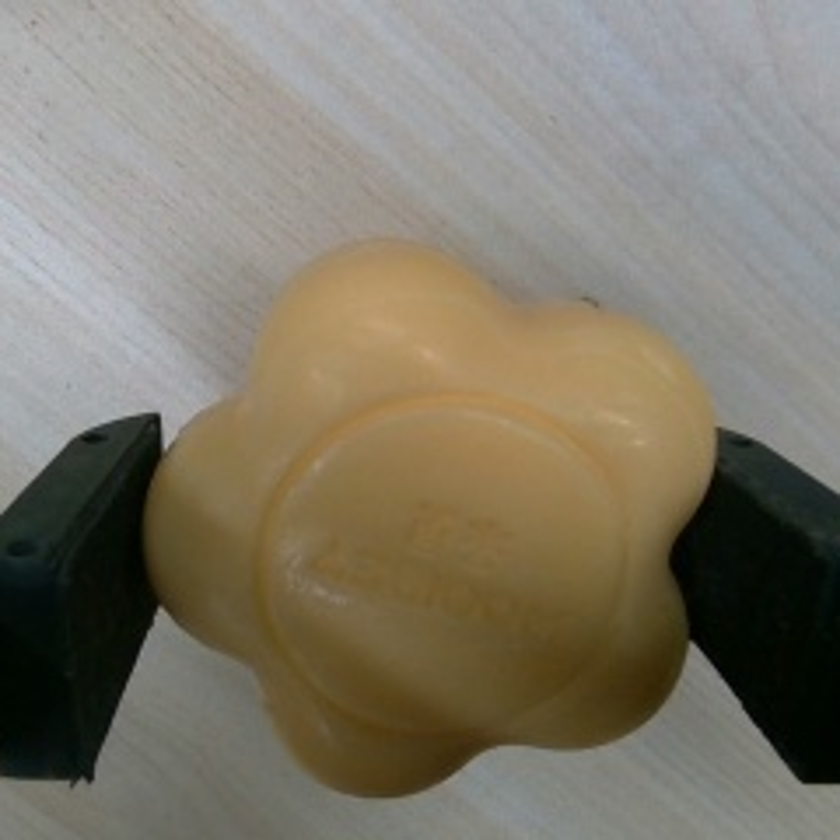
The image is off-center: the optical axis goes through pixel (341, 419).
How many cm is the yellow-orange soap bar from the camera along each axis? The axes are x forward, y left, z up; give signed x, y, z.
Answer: (7.3, -0.9, -0.9)
